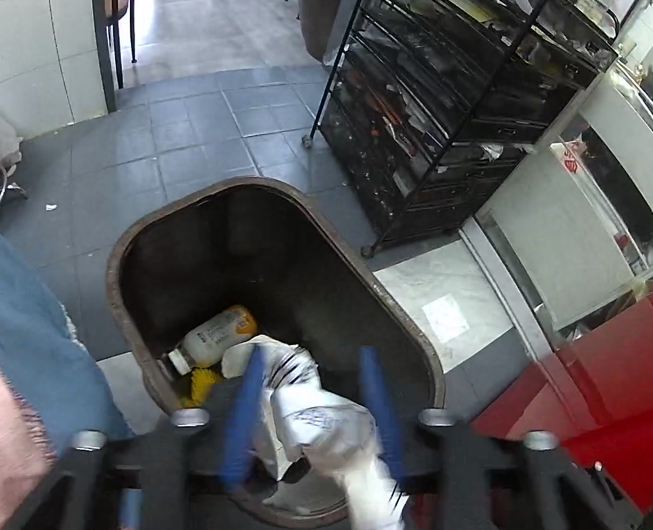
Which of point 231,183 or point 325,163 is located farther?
point 325,163

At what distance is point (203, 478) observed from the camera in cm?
6.4

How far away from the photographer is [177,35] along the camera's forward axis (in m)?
1.62

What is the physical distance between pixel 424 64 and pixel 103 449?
31.18 inches

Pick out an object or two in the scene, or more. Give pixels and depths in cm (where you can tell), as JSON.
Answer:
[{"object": "dark brown trash bin", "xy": [258, 183], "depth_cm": 33.3}, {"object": "crumpled white wrapper", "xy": [332, 429]}, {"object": "black wire rack", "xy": [457, 82]}, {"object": "plastic bottle", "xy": [218, 332], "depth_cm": 49.1}]

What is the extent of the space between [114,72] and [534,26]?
1.57 metres

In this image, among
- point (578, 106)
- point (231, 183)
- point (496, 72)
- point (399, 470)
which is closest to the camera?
point (399, 470)

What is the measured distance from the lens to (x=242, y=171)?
1.01m

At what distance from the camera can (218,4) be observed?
77.28 inches

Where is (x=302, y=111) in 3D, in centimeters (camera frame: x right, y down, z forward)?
(-8.7, -58.0, 123.6)

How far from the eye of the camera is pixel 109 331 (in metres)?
0.69

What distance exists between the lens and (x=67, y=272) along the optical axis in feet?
2.36

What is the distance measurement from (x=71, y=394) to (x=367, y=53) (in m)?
0.93

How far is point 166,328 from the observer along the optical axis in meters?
0.45

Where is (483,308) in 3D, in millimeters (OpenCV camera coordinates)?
(484, 135, 998)

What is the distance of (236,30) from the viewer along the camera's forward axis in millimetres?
1768

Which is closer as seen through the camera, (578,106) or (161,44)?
(578,106)

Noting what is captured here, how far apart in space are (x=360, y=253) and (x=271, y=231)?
617 millimetres
